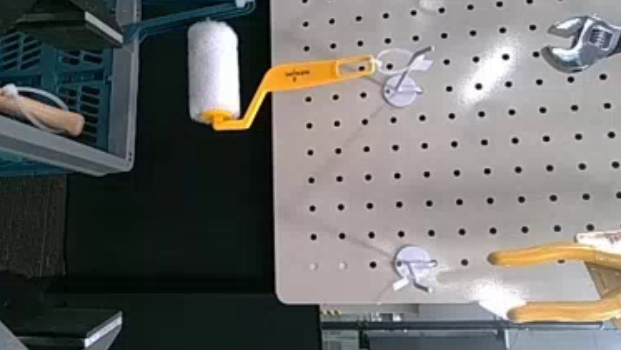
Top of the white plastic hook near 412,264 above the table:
24 millimetres.
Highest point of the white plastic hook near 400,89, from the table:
94 millimetres.
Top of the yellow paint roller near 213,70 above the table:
123 millimetres.
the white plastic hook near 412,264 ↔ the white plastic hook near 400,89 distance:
175 millimetres.
